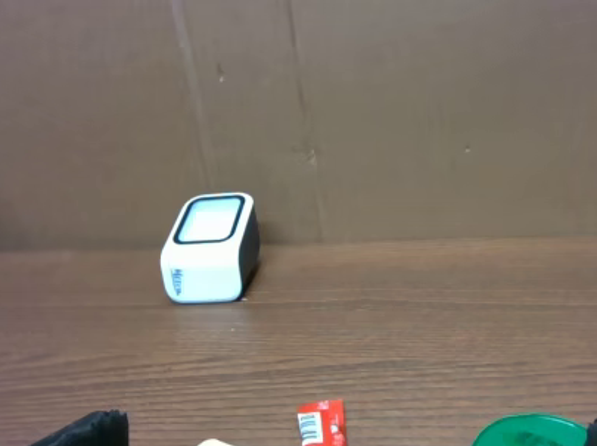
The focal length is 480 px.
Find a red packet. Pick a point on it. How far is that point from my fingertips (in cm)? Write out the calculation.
Where the fingertips would meet: at (355, 438), depth ≈ 9.5 cm
Red packet: at (320, 414), depth ≈ 34.9 cm
Forward = object depth − fingertip depth = 34.9 − 9.5 = 25.4 cm
Right of the fingertips ≈ -2.6 cm
Down from the fingertips ≈ 7.6 cm
Total distance = √(forward² + right² + down²) = √(25.4² + (-2.6)² + 7.6²) = 26.6 cm
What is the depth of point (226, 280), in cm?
51.6
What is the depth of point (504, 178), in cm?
57.9
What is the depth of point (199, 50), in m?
0.57
